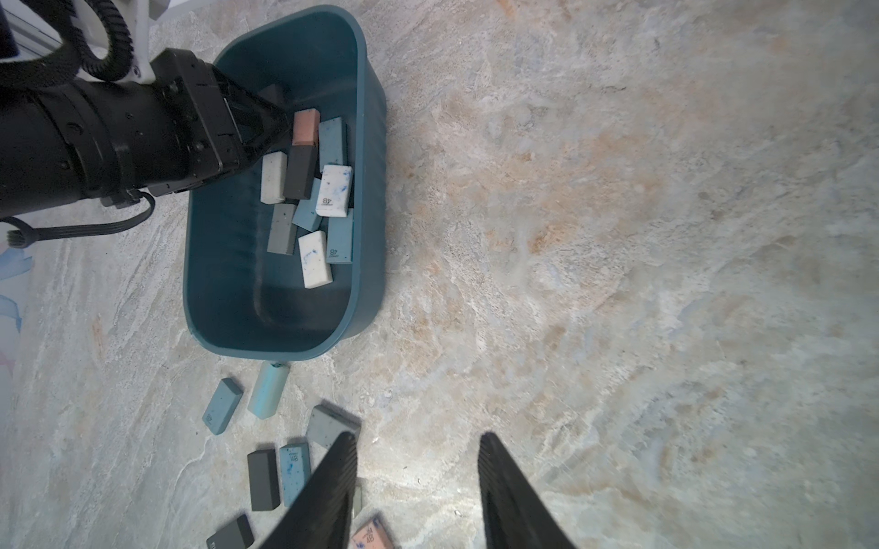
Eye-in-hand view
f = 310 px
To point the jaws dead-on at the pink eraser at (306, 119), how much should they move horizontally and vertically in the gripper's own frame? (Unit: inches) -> 4.3 in left; 3.1 in up.
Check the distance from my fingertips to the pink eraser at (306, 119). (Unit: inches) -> Roughly 11.5 in.
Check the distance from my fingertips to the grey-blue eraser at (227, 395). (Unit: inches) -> Roughly 11.0 in.
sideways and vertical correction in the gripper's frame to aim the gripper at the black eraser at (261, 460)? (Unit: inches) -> 5.6 in left; 6.8 in down.
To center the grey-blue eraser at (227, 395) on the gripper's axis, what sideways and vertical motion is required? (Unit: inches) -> 7.3 in left; 5.6 in down.
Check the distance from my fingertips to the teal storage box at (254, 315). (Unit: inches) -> Roughly 9.8 in.
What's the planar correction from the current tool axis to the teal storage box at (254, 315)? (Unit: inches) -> 6.2 in left; 2.9 in down.
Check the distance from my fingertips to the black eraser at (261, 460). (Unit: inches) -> Roughly 9.9 in.
